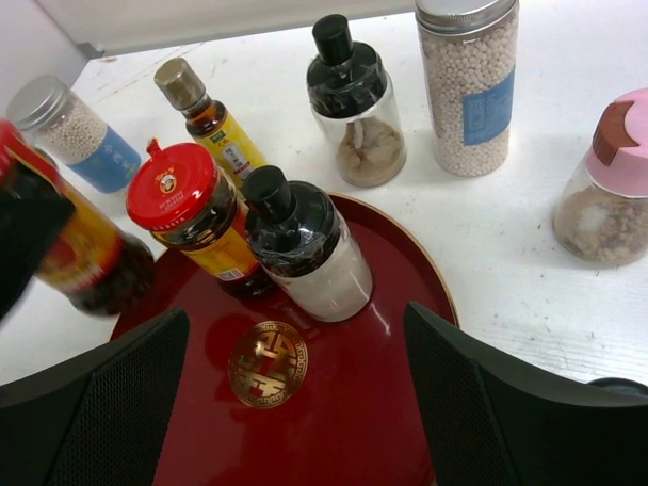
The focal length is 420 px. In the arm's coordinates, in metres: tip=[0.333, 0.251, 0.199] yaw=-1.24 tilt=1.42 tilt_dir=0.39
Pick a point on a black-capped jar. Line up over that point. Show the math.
Black-capped jar: at (355, 101)
Spot straight below the gripper: (392, 408)
Error right in the image: about 0.016 m, ignoring height (the point only appears left of the landing spot because of the viewpoint)
Error up in the image: about 0.190 m
Image right, in the arm's axes = (cos(yaw), sin(yaw)) = (cos(-1.24), sin(-1.24)) = (0.325, -0.946)
Image up, in the arm's axes = (-sin(yaw), cos(yaw)) = (0.946, 0.325)
Move = error right * image right + error up * image up = 0.016 * (0.325, -0.946) + 0.190 * (0.946, 0.325) = (0.185, 0.047) m
Goal = tip + move = (0.333, 0.251) + (0.185, 0.047) = (0.518, 0.298) m
Distance to move = sqrt(0.185^2 + 0.047^2) = 0.191 m
Already lined up (within 0.02 m)? 0.191 >= 0.02, so no
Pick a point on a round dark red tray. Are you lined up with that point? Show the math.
Round dark red tray: at (392, 426)
Spot straight below the gripper: (392, 408)
Error right in the image: about -0.001 m
Error up in the image: about -0.012 m
Image right, in the arm's axes = (cos(yaw), sin(yaw)) = (cos(-1.24), sin(-1.24)) = (0.325, -0.946)
Image up, in the arm's axes = (-sin(yaw), cos(yaw)) = (0.946, 0.325)
Move = error right * image right + error up * image up = -0.001 * (0.325, -0.946) + (-0.012) * (0.946, 0.325) = (-0.012, -0.003) m
Goal = tip + move = (0.333, 0.251) + (-0.012, -0.003) = (0.321, 0.248) m
Distance to move = sqrt((-0.012)^2 + (-0.003)^2) = 0.012 m
Lined up (within 0.02 m)? 0.012 < 0.02, so yes
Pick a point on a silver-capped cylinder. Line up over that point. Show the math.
Silver-capped cylinder: at (67, 133)
Spot straight below the gripper: (392, 408)
Error right in the image: about -0.245 m
Error up in the image: about 0.235 m
Image right, in the arm's axes = (cos(yaw), sin(yaw)) = (cos(-1.24), sin(-1.24)) = (0.325, -0.946)
Image up, in the arm's axes = (-sin(yaw), cos(yaw)) = (0.946, 0.325)
Move = error right * image right + error up * image up = -0.245 * (0.325, -0.946) + 0.235 * (0.946, 0.325) = (0.143, 0.308) m
Goal = tip + move = (0.333, 0.251) + (0.143, 0.308) = (0.476, 0.559) m
Distance to move = sqrt(0.143^2 + 0.308^2) = 0.340 m
Already lined up (within 0.02 m)? 0.340 >= 0.02, so no
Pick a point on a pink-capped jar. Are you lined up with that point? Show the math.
Pink-capped jar: at (611, 181)
Spot straight below the gripper: (392, 408)
Error right in the image: about 0.147 m
Error up in the image: about 0.090 m
Image right, in the arm's axes = (cos(yaw), sin(yaw)) = (cos(-1.24), sin(-1.24)) = (0.325, -0.946)
Image up, in the arm's axes = (-sin(yaw), cos(yaw)) = (0.946, 0.325)
Move = error right * image right + error up * image up = 0.147 * (0.325, -0.946) + 0.090 * (0.946, 0.325) = (0.133, -0.110) m
Goal = tip + move = (0.333, 0.251) + (0.133, -0.110) = (0.466, 0.141) m
Distance to move = sqrt(0.133^2 + (-0.110)^2) = 0.173 m
Lined up (within 0.02 m)? 0.173 >= 0.02, so no
